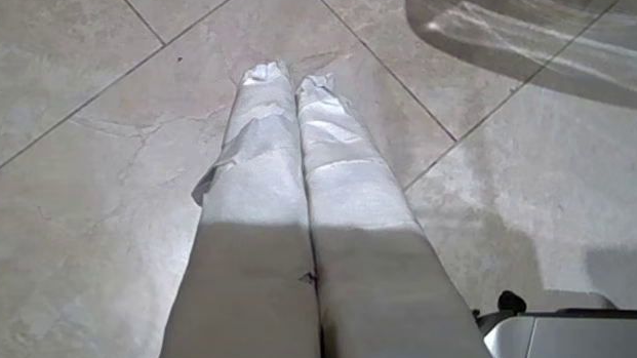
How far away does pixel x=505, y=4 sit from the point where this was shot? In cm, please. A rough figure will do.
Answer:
93
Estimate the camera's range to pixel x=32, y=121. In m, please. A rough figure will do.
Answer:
0.78
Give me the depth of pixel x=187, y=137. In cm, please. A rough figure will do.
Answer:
81
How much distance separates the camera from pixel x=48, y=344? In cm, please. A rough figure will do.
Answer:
73
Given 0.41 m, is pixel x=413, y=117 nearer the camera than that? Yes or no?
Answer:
No
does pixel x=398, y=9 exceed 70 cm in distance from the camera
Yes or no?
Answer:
Yes
